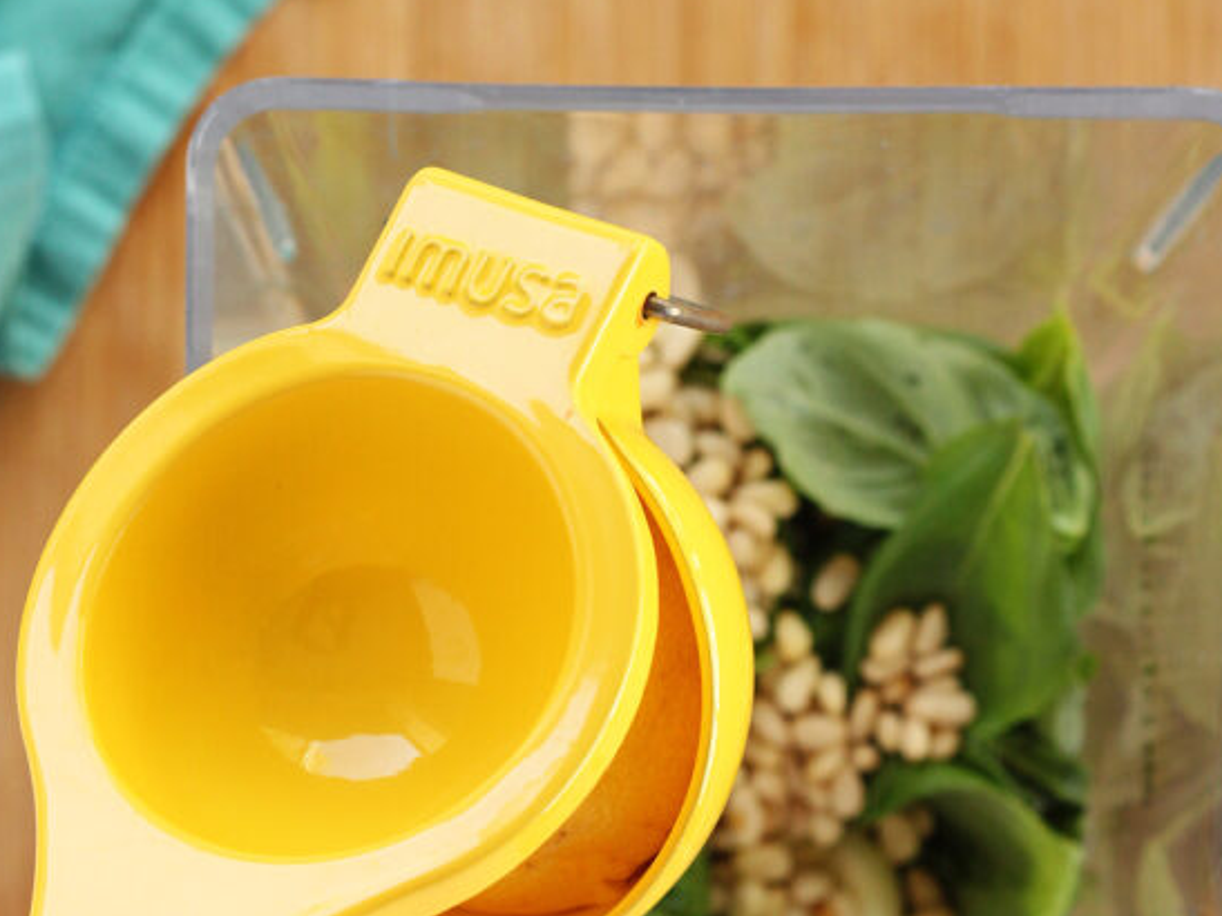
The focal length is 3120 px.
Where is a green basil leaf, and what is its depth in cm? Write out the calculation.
Location: (894, 409)
Opposite edges: (724, 383), (1077, 443)
Span in pixels = sqrt((1077 - 724)**2 + (443 - 383)**2) = 358 px
Real span ~ 5.1 cm
Distance from the camera = focal length * real span / span in pixels = 3120 * 5.1 / 358 = 44.4 cm
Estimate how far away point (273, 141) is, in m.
0.441
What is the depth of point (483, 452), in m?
0.363
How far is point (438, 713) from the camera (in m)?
0.365
